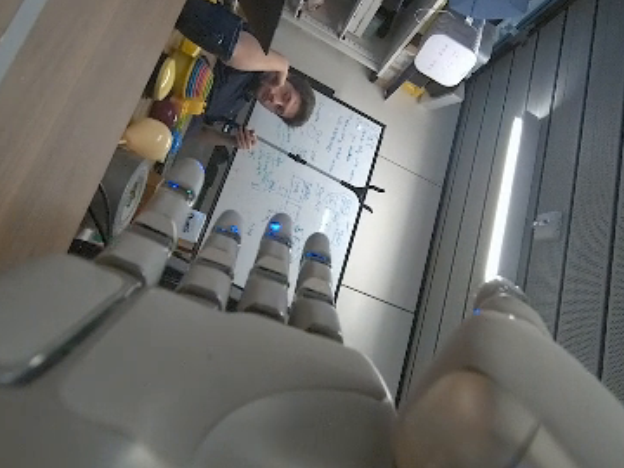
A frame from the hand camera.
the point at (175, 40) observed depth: 28.5 in
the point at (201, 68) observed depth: 30.2 in
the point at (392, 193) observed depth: 96.6 in
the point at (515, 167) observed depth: 72.8 in
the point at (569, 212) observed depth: 64.0 in
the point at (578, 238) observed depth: 61.1 in
